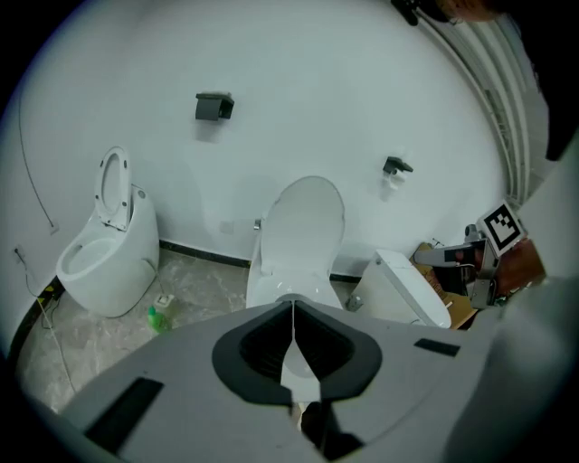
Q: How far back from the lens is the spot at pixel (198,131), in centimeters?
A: 57 centimeters
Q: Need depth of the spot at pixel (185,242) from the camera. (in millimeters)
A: 917 millimeters
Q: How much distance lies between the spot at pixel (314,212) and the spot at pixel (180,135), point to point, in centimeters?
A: 88 centimeters
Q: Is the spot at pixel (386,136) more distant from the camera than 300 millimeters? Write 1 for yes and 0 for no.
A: 1
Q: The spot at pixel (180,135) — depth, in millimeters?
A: 561 millimeters
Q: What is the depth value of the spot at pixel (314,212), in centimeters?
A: 54 centimeters
